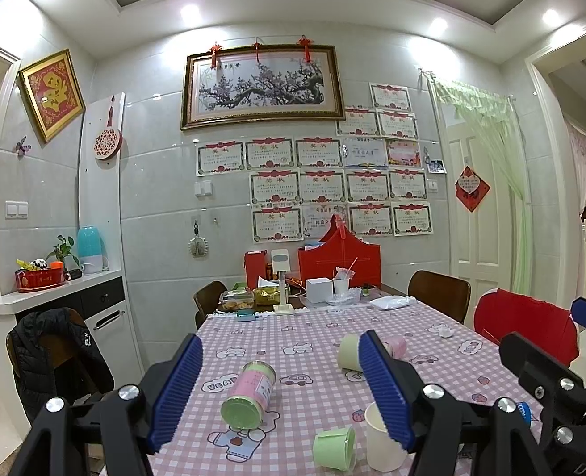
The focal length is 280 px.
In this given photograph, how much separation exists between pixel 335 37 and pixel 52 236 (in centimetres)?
217.1

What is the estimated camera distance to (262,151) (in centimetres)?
149.6

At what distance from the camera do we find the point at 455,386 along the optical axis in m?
0.399

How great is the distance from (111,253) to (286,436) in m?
1.557

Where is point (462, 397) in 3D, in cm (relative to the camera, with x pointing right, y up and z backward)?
(31.1, -27.3, -36.3)

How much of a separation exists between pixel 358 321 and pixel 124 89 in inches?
77.61

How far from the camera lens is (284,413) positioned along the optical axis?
39.5 cm

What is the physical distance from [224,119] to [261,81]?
337mm

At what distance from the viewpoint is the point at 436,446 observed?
48mm

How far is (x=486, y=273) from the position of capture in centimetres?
201.1

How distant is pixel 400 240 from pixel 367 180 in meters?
0.402

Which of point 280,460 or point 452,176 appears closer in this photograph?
point 280,460

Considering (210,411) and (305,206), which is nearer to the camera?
(210,411)

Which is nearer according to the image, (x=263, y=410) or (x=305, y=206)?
(x=263, y=410)

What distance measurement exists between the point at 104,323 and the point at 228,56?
5.755 feet

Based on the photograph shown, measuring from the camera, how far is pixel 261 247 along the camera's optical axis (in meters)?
1.503

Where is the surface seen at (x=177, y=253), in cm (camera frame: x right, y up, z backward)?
(-65.2, -8.1, -147.1)

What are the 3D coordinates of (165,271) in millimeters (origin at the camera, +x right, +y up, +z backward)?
(-734, -182, -1467)

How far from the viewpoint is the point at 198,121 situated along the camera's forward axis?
1.458 metres

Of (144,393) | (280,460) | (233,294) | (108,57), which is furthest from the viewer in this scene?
(108,57)

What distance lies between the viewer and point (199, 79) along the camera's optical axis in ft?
4.764

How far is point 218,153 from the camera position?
1.480m

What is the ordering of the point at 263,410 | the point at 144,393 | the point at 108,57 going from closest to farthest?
the point at 144,393, the point at 263,410, the point at 108,57
